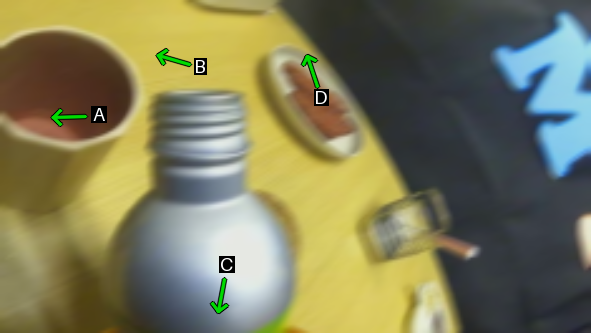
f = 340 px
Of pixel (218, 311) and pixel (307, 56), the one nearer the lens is pixel (218, 311).
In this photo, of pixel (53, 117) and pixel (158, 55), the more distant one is pixel (158, 55).
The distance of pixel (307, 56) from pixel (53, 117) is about 455 mm.
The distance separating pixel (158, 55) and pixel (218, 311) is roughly 380 mm.
